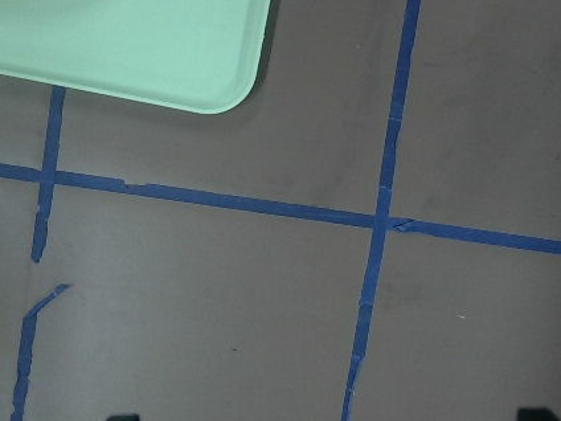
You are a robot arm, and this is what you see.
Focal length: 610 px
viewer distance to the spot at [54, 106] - 43.8 centimeters
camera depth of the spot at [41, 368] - 45.1 centimeters
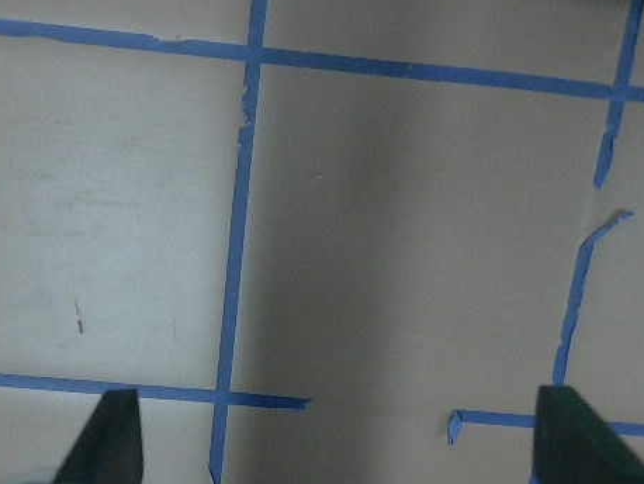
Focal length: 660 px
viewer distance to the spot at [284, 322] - 45.5 centimeters
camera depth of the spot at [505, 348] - 47.2 centimeters
